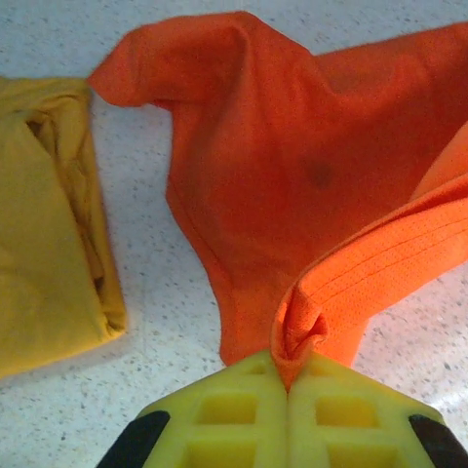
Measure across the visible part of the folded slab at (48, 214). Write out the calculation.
Physical size ≈ 24.5 cm
Opposite edges: (48, 78), (48, 363)
Size in pixels = 363 − 78 = 285 px
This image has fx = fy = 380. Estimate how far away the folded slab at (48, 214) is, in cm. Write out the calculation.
Depth = focal length × physical size / size in pixels = 380 × 24.5 / 285 = 32.7 cm
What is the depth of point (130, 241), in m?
0.319
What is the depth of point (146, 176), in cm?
32.8
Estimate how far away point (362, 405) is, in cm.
7.0
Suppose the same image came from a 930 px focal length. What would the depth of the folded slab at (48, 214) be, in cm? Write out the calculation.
Depth = focal length × physical size / size in pixels = 930 × 24.5 / 285 = 79.9 cm
